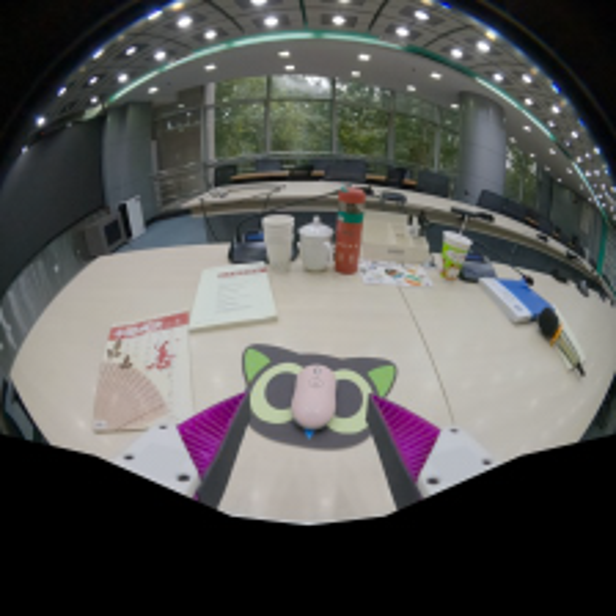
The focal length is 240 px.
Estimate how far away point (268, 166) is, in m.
3.643
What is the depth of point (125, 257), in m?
0.783
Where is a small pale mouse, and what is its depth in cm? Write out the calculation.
Location: (312, 405)
Edges: (295, 397), (334, 397)
Apparent size = 334 - 295 = 39 px
Actual size: about 5.0 cm
Distance = focal length * actual size / apparent size = 240 * 5.0 / 39 = 30.8 cm
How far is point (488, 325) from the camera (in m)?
0.460
